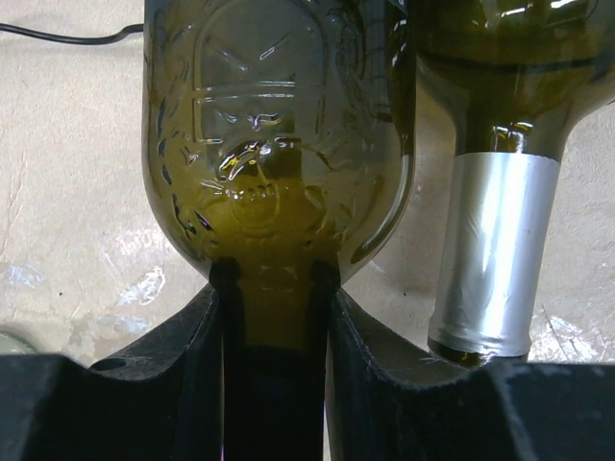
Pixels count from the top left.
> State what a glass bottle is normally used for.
A glass bottle is normally used for storing and pouring liquids.
> Seen from the camera, which is farther off, the foil-necked bottle located at (499,240) or point (308,102)?
The foil-necked bottle located at (499,240), by depth.
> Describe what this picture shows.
A dark gripper is at the neck of a dark olive glass bottle, with a second bottle with a silver-wrapped neck beside it on a pale, scuffed surface.
> point (96,247) or point (169,421) nearer to camera
I'd say point (169,421).
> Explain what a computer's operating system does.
An operating system manages the computer's hardware and lets other programs run on it.
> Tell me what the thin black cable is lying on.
The thin black cable is lying on a pale, scuffed surface.
